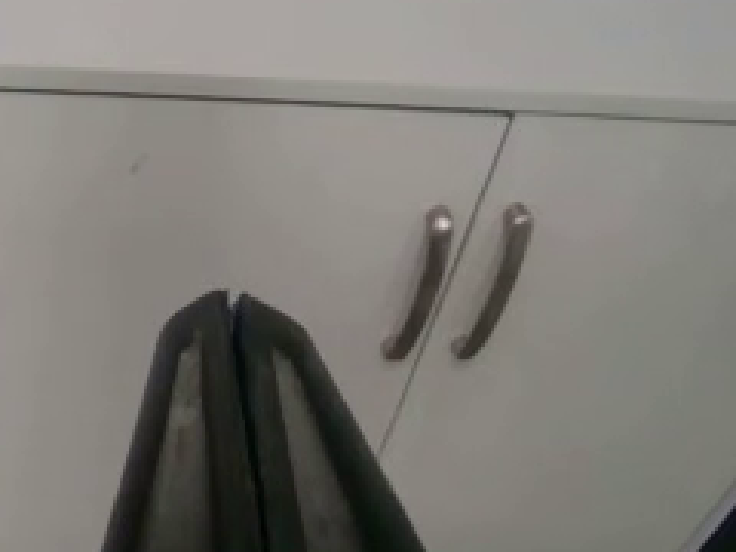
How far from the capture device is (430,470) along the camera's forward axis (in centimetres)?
62.2

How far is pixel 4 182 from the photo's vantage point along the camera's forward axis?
15.73 inches

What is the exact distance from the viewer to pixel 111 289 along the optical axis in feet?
1.49

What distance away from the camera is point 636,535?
731mm

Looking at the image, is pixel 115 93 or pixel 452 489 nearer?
pixel 115 93

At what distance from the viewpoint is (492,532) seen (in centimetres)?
68.6

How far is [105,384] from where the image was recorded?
0.49 m

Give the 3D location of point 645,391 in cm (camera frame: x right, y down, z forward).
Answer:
(15.6, 6.8, 62.4)

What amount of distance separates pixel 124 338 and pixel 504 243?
188 millimetres

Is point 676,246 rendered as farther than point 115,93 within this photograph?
Yes

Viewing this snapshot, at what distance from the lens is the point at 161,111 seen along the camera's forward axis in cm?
40.6

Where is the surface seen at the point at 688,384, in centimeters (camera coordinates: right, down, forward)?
(18.1, 6.5, 63.0)

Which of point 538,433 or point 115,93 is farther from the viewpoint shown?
point 538,433

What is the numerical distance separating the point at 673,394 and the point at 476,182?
8.85 inches

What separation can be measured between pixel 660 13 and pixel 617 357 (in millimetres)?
181

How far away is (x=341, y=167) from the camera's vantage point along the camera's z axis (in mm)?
454

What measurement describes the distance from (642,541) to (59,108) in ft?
1.74

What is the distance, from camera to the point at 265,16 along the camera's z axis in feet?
1.52

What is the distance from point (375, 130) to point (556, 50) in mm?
106

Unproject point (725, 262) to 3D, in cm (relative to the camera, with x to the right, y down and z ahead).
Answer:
(17.8, -0.5, 56.8)

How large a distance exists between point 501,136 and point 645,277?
135 mm
